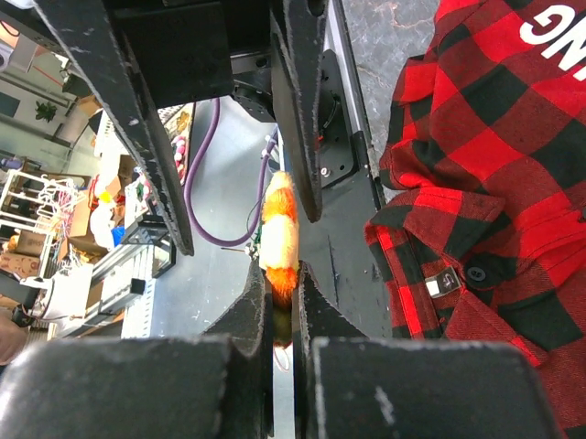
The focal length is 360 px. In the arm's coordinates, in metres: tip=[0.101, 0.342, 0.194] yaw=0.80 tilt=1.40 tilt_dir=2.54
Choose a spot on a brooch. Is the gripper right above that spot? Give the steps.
Brooch: at (278, 234)
Where the gripper would land: (452, 323)
Error right in the image ≈ 0.017 m, ignoring height (the point only appears left of the landing spot because of the viewpoint)
Error up in the image ≈ 0.004 m
Image right, in the arm's axes = (cos(yaw), sin(yaw)) = (cos(0.80), sin(0.80)) = (0.697, 0.717)
Image up, in the arm's axes = (-sin(yaw), cos(yaw)) = (-0.717, 0.697)
Move = error right · image right + error up · image up = 0.017 · (0.697, 0.717) + 0.004 · (-0.717, 0.697) = (0.009, 0.015) m
Target = tip + move = (0.101, 0.342) + (0.009, 0.015) = (0.110, 0.357) m
Length of the move = √(0.009² + 0.015²) = 0.017 m
Lined up (within 0.02 m)? 0.017 < 0.02, so yes
